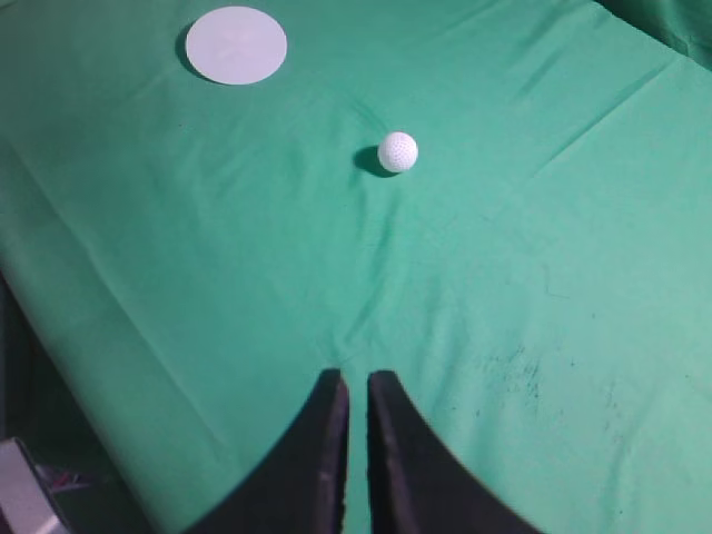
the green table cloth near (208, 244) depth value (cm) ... 52.5
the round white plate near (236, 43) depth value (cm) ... 66.3
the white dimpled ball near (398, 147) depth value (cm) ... 54.3
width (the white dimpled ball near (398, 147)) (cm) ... 4.0
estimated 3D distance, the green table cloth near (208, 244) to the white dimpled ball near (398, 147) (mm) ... 209
